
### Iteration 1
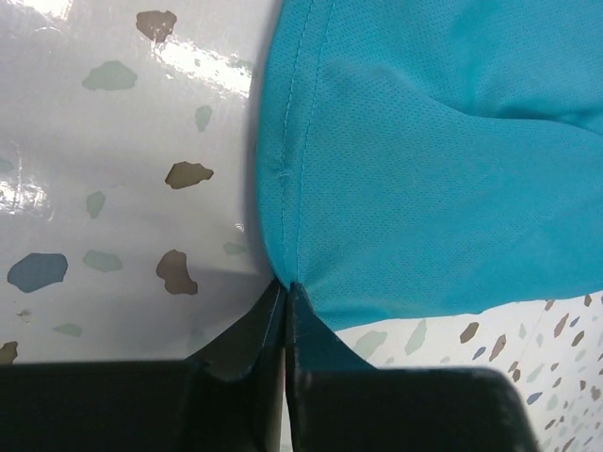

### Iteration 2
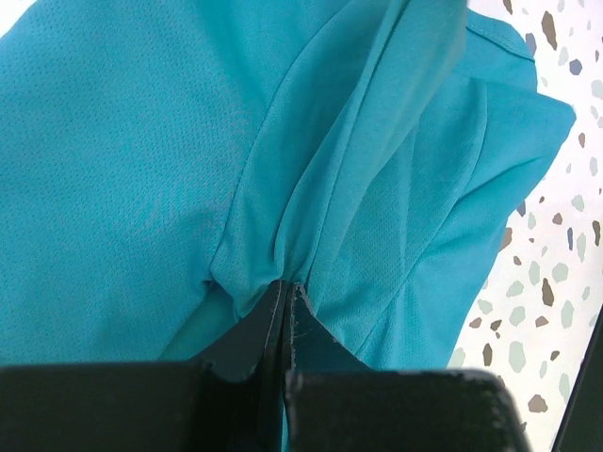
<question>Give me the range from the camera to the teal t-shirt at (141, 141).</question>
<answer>13.5cm</answer>
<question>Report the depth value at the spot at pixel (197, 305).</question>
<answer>14.5cm</answer>
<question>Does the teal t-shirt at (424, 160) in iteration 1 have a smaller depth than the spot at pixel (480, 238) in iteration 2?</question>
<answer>yes</answer>
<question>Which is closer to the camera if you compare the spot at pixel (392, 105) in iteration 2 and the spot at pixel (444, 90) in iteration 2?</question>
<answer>the spot at pixel (392, 105) in iteration 2</answer>
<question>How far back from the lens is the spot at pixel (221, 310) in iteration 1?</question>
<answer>14.3cm</answer>
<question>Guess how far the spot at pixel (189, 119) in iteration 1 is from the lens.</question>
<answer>11.7cm</answer>
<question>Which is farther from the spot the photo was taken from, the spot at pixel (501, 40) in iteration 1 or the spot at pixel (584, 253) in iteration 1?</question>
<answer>the spot at pixel (584, 253) in iteration 1</answer>
